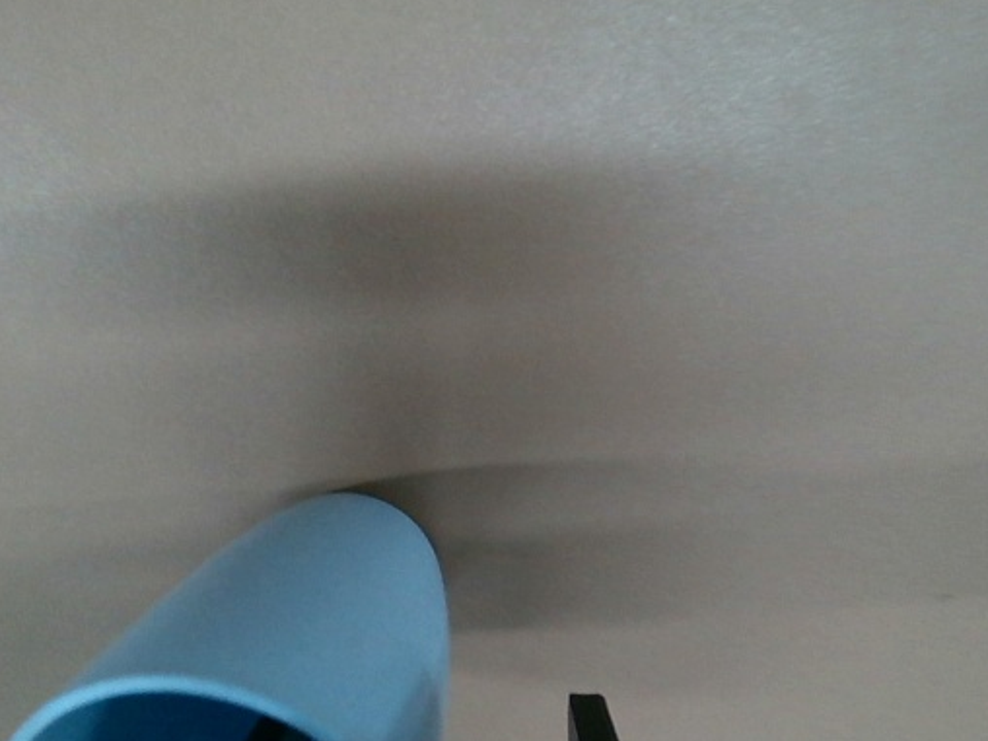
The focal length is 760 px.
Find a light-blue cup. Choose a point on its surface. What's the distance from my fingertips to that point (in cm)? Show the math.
Where the fingertips would meet: pixel (437, 730), depth ≈ 16.4 cm
Light-blue cup: pixel (312, 627), depth ≈ 14.2 cm
Ahead = object depth - fingertip depth = 14.2 - 16.4 = -2.2 cm
Right of the fingertips ≈ -2.2 cm
Down from the fingertips ≈ -2.8 cm
Distance = √(ahead² + right² + down²) = √((-2.2)² + (-2.2)² + (-2.8)²) = 4.2 cm
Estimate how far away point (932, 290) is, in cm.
18.7
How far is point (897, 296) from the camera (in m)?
0.188
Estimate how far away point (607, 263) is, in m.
0.193
